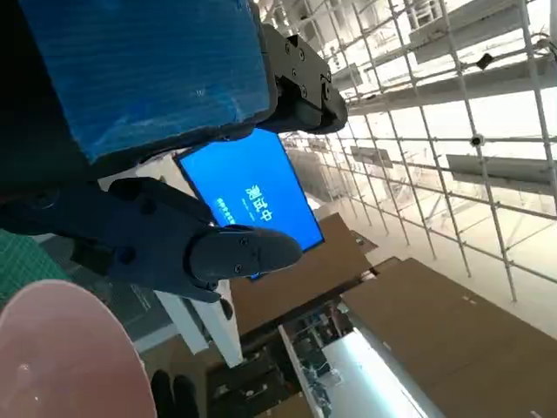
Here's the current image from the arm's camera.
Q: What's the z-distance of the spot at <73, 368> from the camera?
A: 326 mm
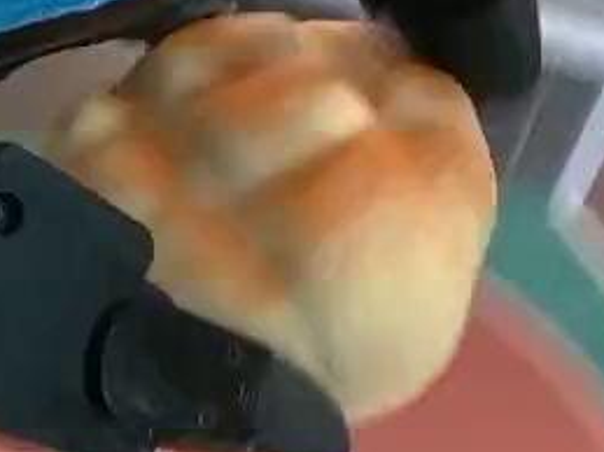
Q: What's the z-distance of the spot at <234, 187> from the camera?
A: 130 mm
